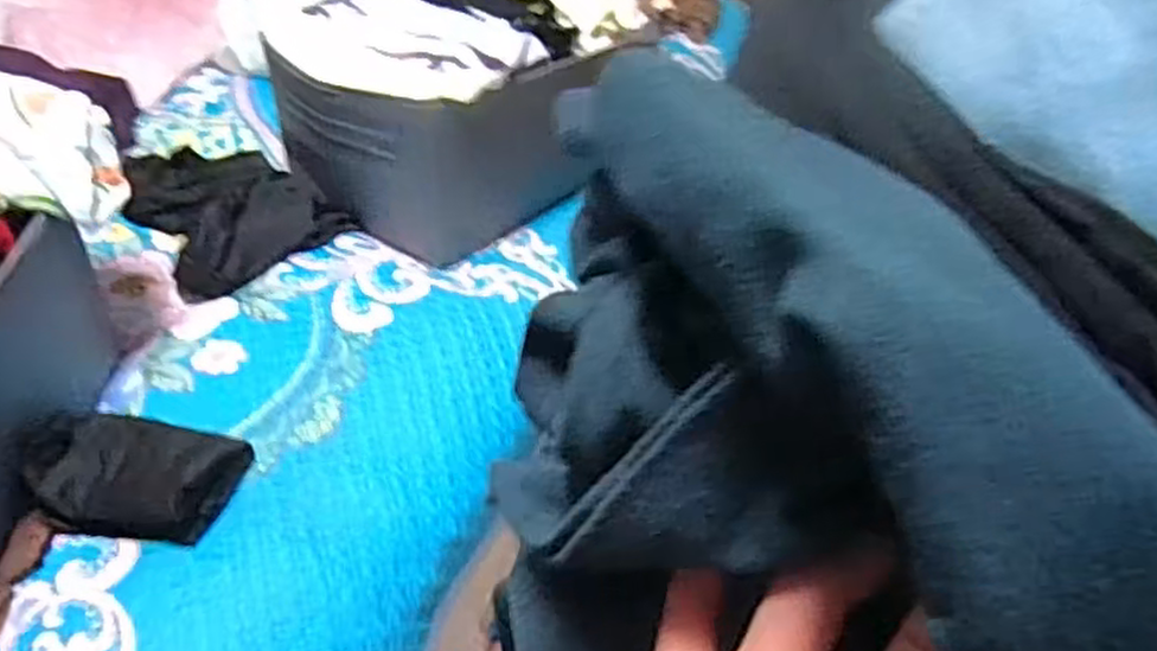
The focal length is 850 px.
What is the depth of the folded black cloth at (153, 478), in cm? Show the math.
Opposite edges: (22, 461), (243, 483)
Physical span ≈ 16.7 cm
Span in the image = √((243 − 22)² + (483 − 461)²) = 222 px
Distance from the camera = focal length × physical span ÷ span in the image = 850 × 16.7 ÷ 222 = 63.9 cm
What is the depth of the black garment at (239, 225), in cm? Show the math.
Opposite edges: (128, 221), (352, 221)
Physical span ≈ 24.0 cm
Span in the image = 352 − 128 = 224 px
Distance from the camera = focal length × physical span ÷ span in the image = 850 × 24.0 ÷ 224 = 91.1 cm
